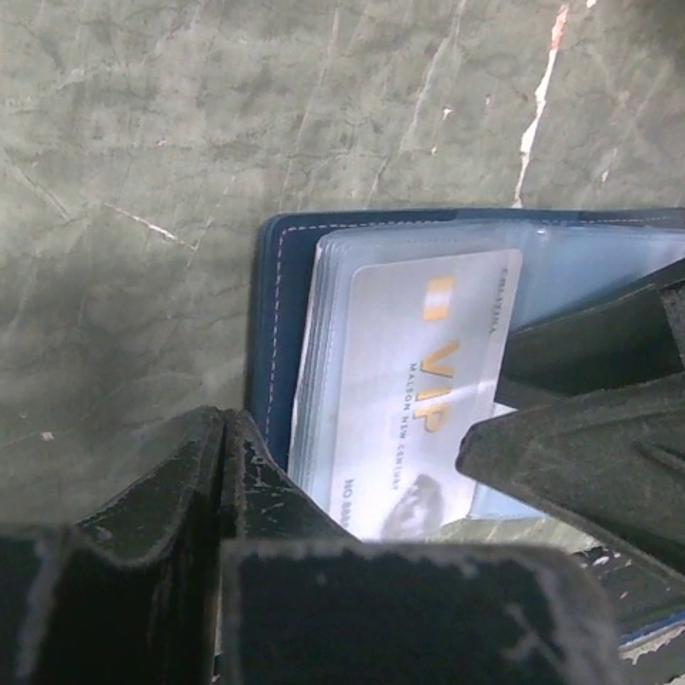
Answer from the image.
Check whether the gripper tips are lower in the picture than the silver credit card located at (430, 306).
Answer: Yes.
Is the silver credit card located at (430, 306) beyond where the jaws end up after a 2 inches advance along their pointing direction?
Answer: No.
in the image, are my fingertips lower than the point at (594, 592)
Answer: No.
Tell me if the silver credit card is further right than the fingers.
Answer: Yes.
